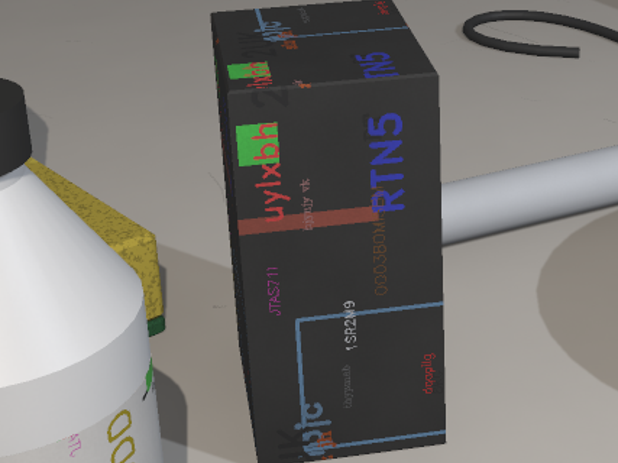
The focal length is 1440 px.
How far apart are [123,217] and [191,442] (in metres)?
0.10

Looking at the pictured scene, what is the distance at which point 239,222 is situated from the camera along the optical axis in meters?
0.42

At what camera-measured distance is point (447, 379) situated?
0.49 m

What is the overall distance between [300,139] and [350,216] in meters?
0.03

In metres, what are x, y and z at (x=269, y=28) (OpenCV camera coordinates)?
(-0.012, -0.064, 0.449)

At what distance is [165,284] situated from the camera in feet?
1.87

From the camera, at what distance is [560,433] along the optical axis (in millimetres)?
461

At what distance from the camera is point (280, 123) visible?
15.95 inches

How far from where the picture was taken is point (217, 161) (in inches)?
26.74

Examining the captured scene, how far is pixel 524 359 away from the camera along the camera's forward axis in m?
0.50

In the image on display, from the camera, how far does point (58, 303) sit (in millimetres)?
301

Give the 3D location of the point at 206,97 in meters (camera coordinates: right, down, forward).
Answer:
(-0.054, -0.070, 0.757)

